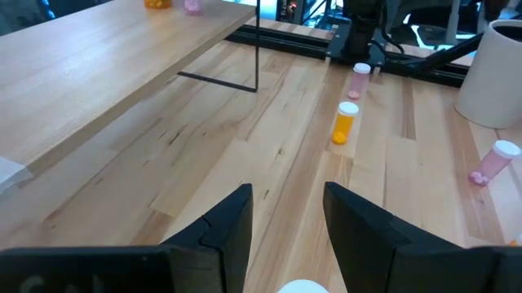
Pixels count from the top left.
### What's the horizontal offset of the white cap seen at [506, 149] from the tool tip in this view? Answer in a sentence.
With respect to the gripper tips, the lateral displacement of the white cap seen at [506, 149] is 28.8 cm right.

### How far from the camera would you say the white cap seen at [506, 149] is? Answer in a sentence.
The range from the camera to the white cap seen at [506, 149] is 32.0 cm.

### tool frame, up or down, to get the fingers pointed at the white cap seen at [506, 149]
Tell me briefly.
Shift down.

